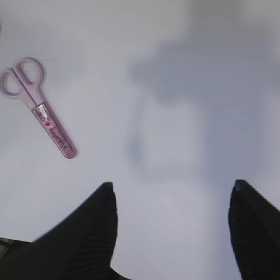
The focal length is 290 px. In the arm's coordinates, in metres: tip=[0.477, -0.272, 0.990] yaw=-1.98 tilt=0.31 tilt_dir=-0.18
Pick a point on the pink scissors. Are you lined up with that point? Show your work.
Pink scissors: at (35, 104)
Spot straight below the gripper: (181, 130)
Offset right in the picture ≈ -0.162 m
Offset up in the picture ≈ 0.028 m
Picture right, in the arm's axes = (cos(yaw), sin(yaw)) = (cos(-1.98), sin(-1.98)) = (-0.398, -0.917)
Picture up, in the arm's axes = (-sin(yaw), cos(yaw)) = (0.917, -0.398)
Move = offset right × picture right + offset up × picture up = -0.162 × (-0.398, -0.917) + 0.028 × (0.917, -0.398) = (0.090, 0.137) m
Goal = tip + move = (0.477, -0.272) + (0.090, 0.137) = (0.567, -0.135) m
Length of the move = √(0.090² + 0.137²) = 0.164 m
Lined up (within 0.02 m)? 0.164 ≥ 0.02, so no
